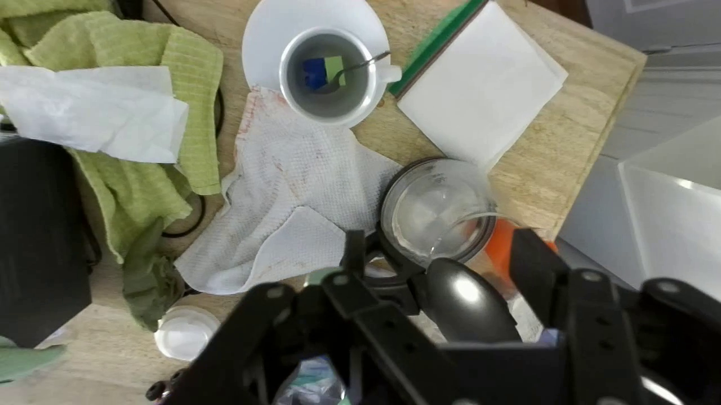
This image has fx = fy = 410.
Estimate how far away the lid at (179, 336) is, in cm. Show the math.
Actual size ~ 8.5 cm
Edge pixels: (166, 356), (200, 308)
Size in pixels = sqrt((200 - 166)**2 + (356 - 308)**2) = 59 px
Depth = focal length * actual size / size in pixels = 410 * 8.5 / 59 = 59.1 cm
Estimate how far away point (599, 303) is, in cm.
10.2
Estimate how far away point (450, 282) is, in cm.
33.2
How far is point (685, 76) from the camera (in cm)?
88.9
